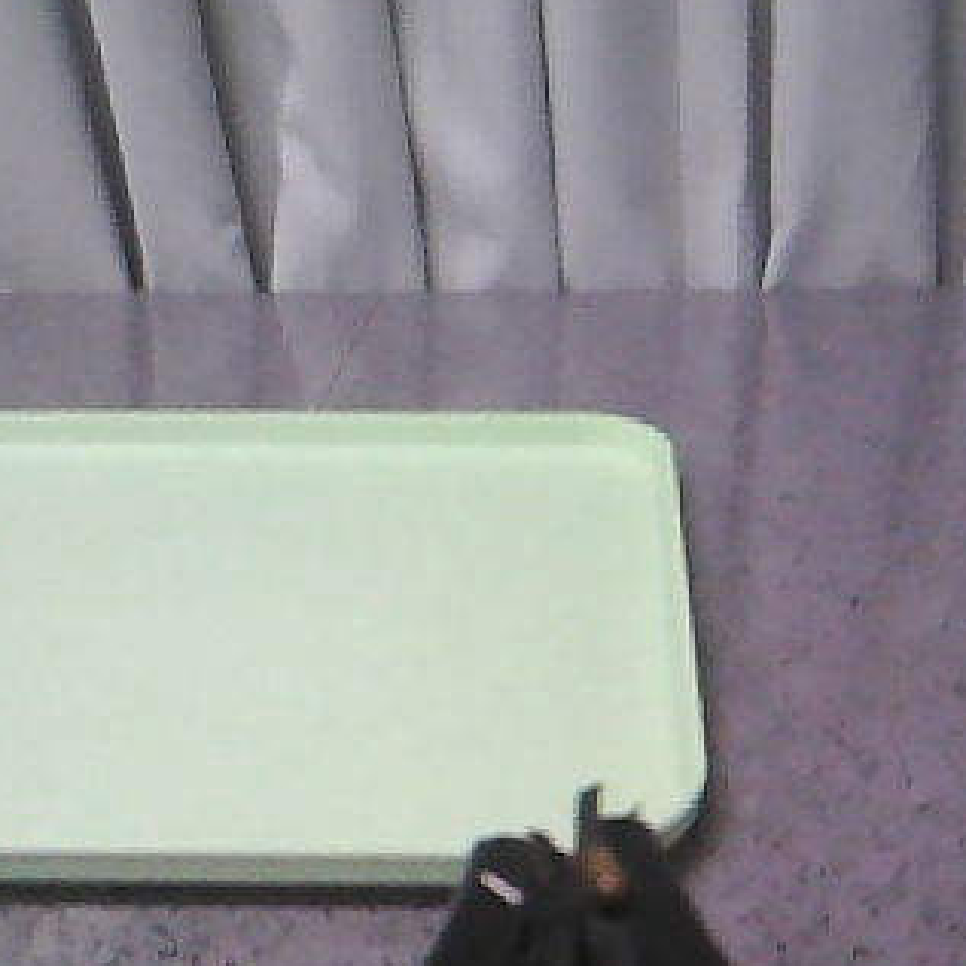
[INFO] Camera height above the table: 192 mm
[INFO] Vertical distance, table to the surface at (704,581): 0 mm
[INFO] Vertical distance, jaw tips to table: 116 mm
